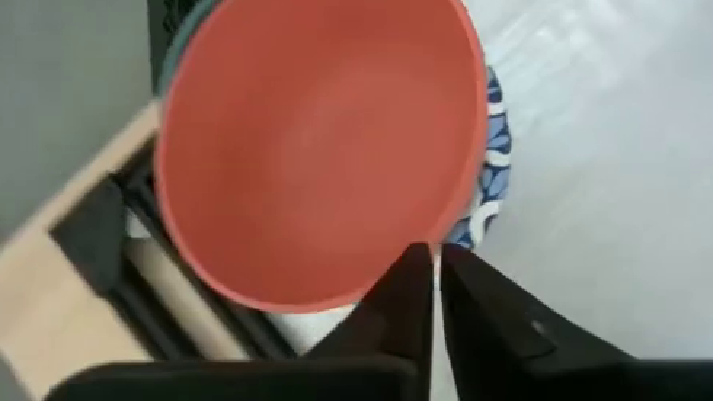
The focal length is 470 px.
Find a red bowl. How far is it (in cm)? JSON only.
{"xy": [320, 144], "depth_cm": 22.0}
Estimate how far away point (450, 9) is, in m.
0.169
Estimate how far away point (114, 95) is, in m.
1.228
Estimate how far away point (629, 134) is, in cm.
27.6
